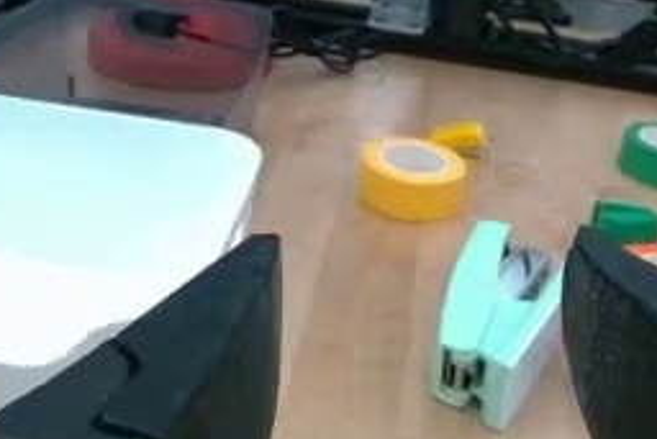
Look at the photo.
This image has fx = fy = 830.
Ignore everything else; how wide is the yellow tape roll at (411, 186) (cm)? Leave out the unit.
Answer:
6.0
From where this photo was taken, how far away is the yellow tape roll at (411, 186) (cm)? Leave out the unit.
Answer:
46.7
